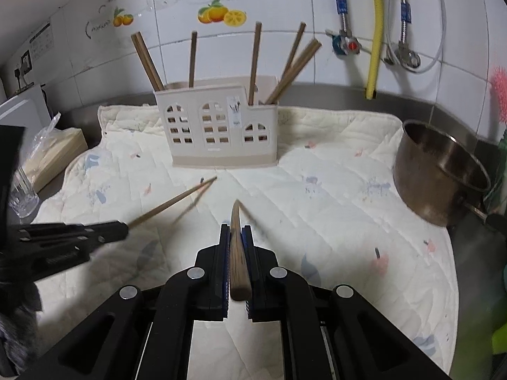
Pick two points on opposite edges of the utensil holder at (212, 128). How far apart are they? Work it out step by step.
Physical size ≈ 15.5 cm
Edges: (215, 78), (218, 167)
Apparent size = √((218 - 215)² + (167 - 78)²) = 89 px
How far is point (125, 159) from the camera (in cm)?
42.9
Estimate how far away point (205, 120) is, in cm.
32.5
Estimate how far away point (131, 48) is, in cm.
41.5
